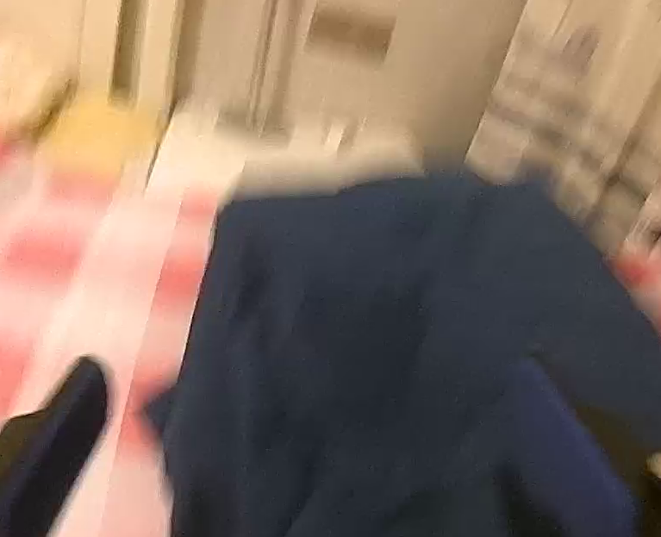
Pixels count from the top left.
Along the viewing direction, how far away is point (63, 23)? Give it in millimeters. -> 881 mm.
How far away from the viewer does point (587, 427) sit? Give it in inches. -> 3 in.
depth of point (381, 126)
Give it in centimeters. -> 115 cm.
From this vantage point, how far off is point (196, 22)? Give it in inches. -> 38 in.
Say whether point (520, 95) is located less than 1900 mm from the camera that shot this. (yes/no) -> Yes.
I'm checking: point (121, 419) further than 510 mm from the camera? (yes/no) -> No.
